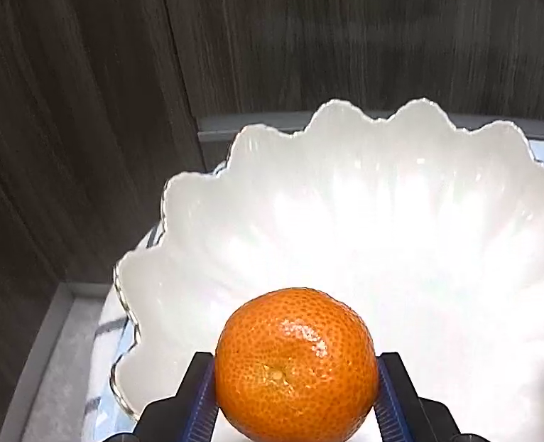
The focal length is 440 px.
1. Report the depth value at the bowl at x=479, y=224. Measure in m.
Around 0.268 meters.
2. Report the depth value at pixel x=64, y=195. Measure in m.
Around 0.651 meters.
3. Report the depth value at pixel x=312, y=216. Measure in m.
Around 0.282 meters.
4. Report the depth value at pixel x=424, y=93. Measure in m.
Around 0.471 meters.
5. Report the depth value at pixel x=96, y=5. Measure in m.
Around 0.430 meters.
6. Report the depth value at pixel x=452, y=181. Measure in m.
Around 0.278 meters.
